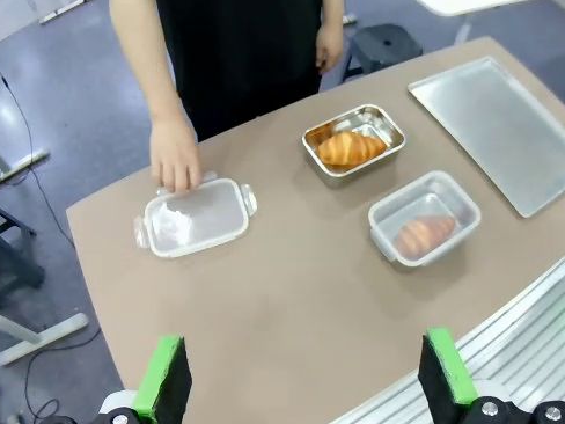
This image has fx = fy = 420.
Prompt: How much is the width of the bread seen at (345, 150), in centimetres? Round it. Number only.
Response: 7

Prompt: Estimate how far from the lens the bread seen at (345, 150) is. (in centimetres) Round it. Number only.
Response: 79

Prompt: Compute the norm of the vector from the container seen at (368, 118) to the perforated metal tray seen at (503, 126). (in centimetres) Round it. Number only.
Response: 33

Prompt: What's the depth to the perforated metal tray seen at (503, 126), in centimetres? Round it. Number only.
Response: 89

